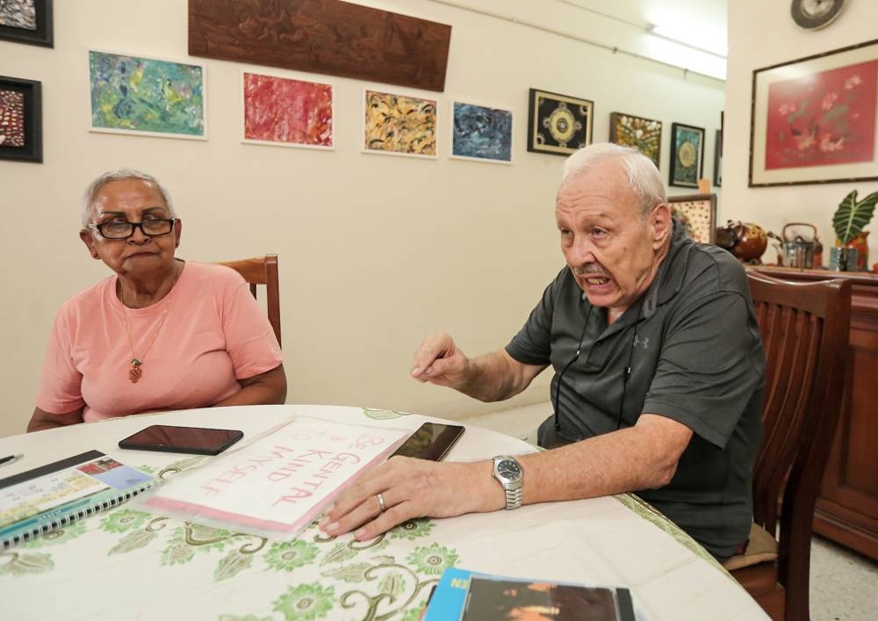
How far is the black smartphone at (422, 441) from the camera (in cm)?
99.5
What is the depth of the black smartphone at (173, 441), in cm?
99.6
